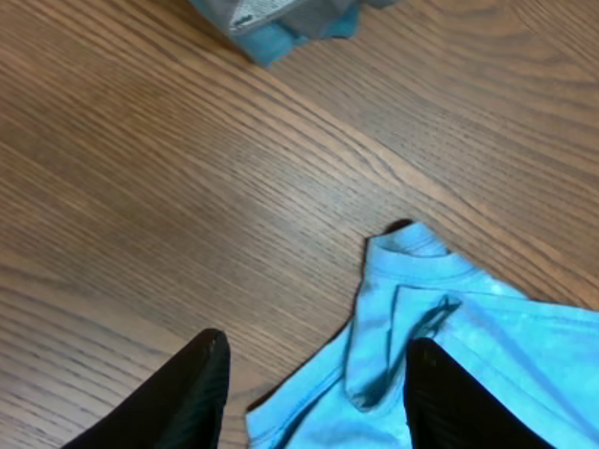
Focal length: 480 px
Give the two-axis move, ignoring depth, that centers the gripper on the light blue T-shirt at (561, 360).
16.5 centimeters right, 17.7 centimeters down
Along the approach direction, how far is the light blue T-shirt at (561, 360) past the fingertips?
16.8 centimeters
